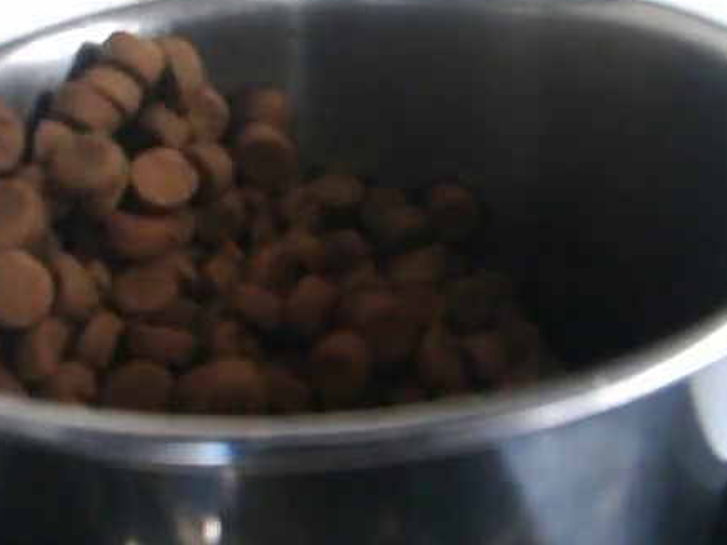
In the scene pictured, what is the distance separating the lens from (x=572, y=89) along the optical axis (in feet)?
0.413

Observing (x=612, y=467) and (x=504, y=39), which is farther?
(x=504, y=39)

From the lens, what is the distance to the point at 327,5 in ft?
0.448

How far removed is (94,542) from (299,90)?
0.092 metres

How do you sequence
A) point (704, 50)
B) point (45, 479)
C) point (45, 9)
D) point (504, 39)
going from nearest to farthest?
1. point (45, 479)
2. point (704, 50)
3. point (504, 39)
4. point (45, 9)

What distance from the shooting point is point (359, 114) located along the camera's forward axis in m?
0.140

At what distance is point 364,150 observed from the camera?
0.142m

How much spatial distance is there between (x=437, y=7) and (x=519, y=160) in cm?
2.8

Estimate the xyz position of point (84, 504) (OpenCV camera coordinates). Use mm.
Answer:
(-22, 18, 64)

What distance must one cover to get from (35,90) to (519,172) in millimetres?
75

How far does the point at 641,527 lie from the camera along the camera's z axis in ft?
0.246

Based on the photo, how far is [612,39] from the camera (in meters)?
0.119

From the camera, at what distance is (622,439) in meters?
0.065

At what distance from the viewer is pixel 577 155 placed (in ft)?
0.420

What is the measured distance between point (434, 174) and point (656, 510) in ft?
0.253

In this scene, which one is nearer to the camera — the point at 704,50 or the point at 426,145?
the point at 704,50

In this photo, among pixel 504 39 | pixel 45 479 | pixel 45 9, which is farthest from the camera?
pixel 45 9

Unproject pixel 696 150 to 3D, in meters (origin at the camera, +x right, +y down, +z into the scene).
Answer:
(0.043, -0.016, 0.111)

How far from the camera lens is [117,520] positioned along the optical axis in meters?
0.063

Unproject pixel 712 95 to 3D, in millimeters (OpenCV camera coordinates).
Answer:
(44, -22, 107)
